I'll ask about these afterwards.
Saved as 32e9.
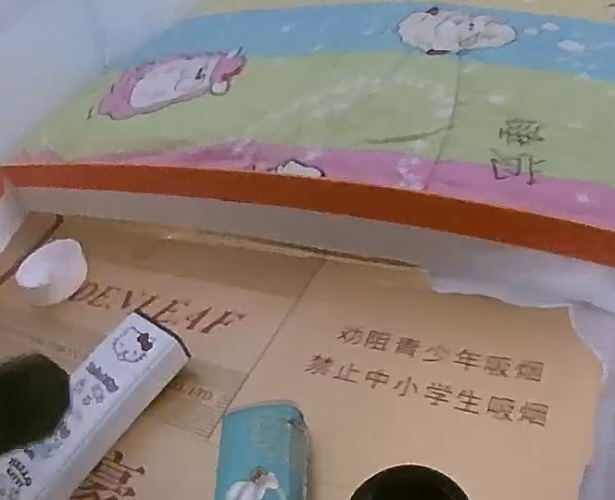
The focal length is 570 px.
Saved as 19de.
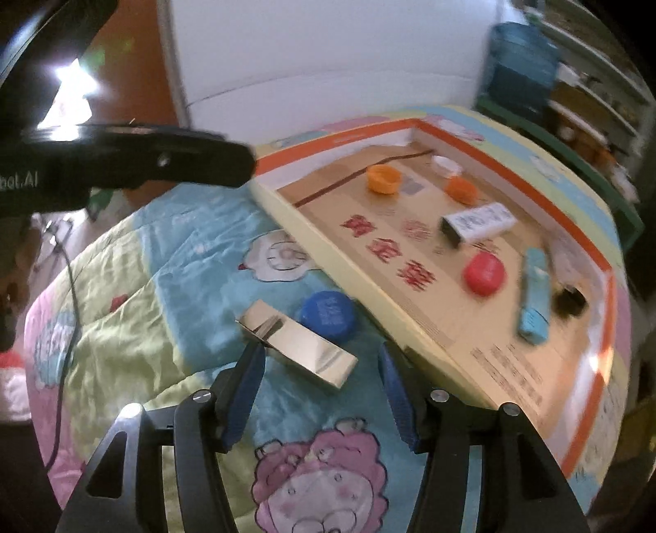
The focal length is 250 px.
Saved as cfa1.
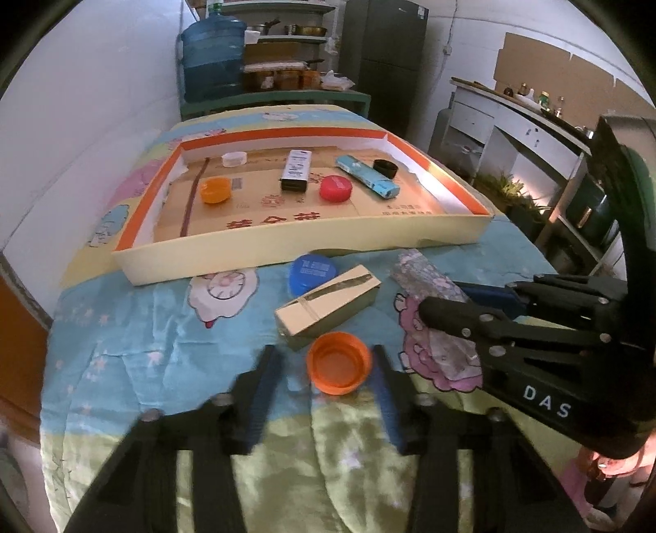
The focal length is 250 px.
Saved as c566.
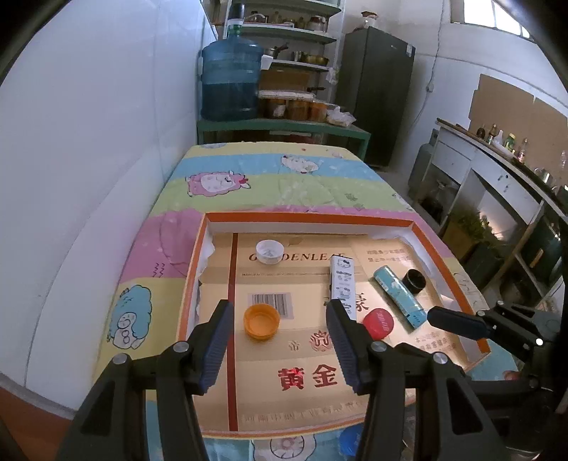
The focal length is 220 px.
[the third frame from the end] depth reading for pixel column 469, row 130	34.5 centimeters
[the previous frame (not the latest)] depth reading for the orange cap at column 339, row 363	12.3 centimeters
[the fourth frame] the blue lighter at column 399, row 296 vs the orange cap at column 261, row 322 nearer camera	The orange cap
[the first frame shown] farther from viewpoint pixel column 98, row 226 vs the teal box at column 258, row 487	Pixel column 98, row 226
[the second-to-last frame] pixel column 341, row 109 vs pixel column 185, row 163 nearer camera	Pixel column 185, row 163
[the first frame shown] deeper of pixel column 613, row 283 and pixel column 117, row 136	Pixel column 117, row 136
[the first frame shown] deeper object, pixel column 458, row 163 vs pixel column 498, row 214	Pixel column 458, row 163
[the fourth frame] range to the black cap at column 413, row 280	22.8 centimeters
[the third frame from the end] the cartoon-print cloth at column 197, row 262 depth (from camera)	16.4 centimeters
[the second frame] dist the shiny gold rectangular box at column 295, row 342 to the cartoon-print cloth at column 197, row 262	9.9 centimeters
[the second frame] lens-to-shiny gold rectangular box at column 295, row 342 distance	11.6 centimeters
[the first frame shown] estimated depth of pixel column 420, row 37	38.2 centimeters
